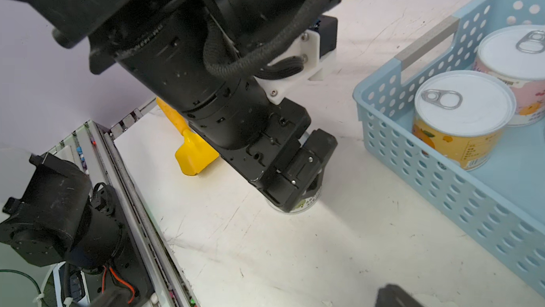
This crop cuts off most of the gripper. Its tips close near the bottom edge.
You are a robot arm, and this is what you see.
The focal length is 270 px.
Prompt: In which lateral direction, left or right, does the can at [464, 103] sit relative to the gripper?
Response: right

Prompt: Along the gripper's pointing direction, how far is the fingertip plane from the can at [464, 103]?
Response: around 178 mm

